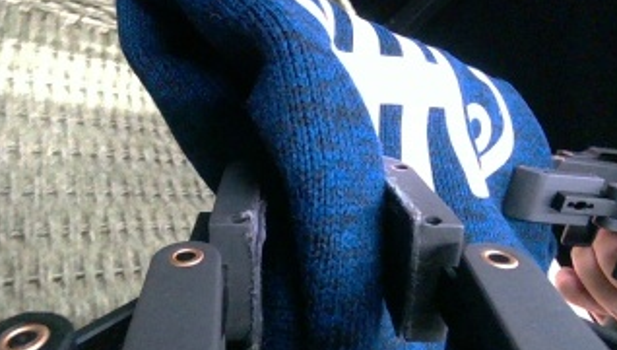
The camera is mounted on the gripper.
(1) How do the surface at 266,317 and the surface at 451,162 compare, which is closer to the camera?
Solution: surface at 266,317
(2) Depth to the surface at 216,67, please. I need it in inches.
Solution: 3.8
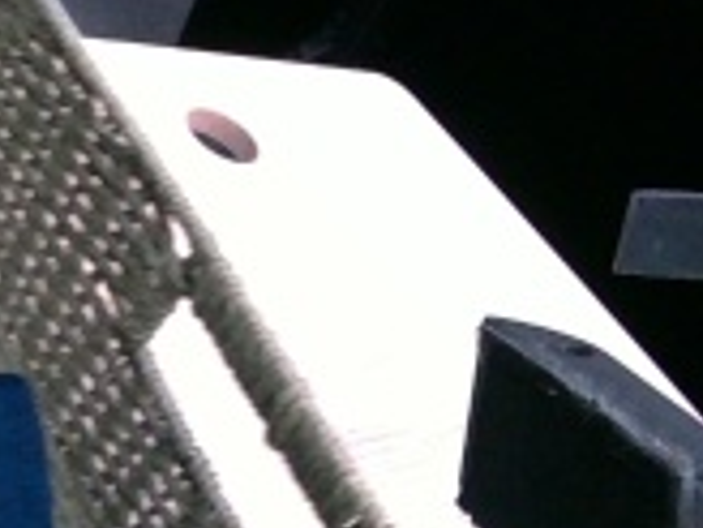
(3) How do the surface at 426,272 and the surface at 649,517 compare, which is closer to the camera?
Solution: surface at 649,517
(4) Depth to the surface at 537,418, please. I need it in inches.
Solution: 3.8
